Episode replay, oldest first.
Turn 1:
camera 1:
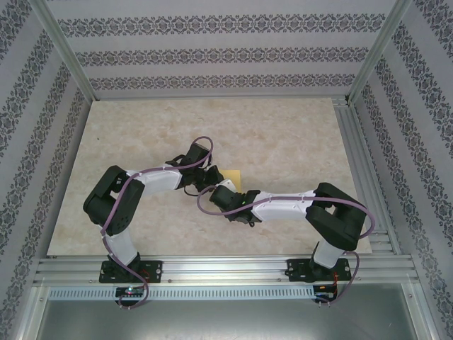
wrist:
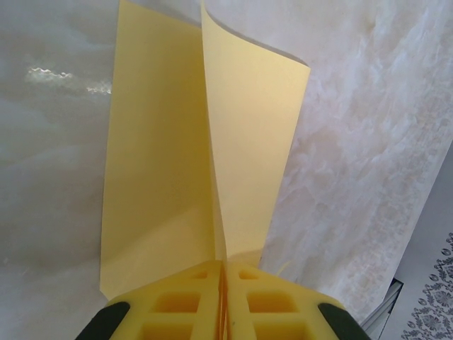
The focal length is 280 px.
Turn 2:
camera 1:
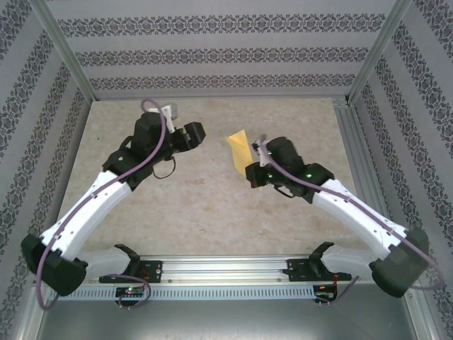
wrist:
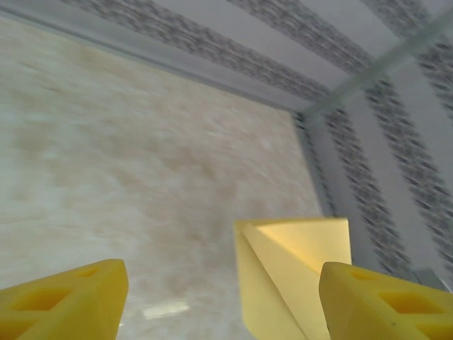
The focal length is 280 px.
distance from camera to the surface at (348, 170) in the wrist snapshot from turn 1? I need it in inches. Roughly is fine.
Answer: Around 8in.
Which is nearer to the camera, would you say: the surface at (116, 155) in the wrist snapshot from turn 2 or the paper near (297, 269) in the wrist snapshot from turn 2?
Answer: The paper near (297, 269) in the wrist snapshot from turn 2.
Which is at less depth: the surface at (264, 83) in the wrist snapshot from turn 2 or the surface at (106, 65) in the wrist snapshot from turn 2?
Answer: The surface at (106, 65) in the wrist snapshot from turn 2.
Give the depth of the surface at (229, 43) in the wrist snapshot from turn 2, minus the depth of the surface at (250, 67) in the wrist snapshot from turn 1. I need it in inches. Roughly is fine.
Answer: 18in.
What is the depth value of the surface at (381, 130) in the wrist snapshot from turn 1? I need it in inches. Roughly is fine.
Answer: Around 9in.
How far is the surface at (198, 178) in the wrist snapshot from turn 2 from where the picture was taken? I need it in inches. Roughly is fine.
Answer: Around 20in.
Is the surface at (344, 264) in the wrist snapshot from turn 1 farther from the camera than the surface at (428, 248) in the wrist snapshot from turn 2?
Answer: No.
